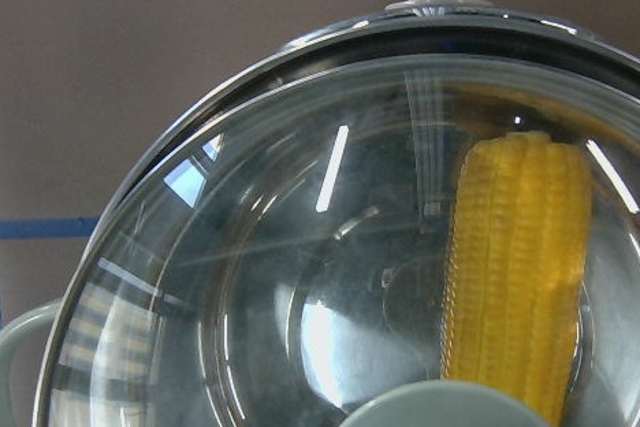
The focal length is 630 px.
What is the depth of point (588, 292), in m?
0.255
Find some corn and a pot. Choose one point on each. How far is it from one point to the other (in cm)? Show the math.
Corn: pixel (521, 214), depth ≈ 21.9 cm
Pot: pixel (253, 292), depth ≈ 26.0 cm
Gap across the image ≈ 10.7 cm
Depth gap = 26.0 - 21.9 = 4.1 cm
Straight-line distance = √(gap across the image² + depth gap²) = √(10.7² + 4.1²) = 11.5 cm
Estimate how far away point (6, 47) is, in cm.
31.7
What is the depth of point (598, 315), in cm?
25.6
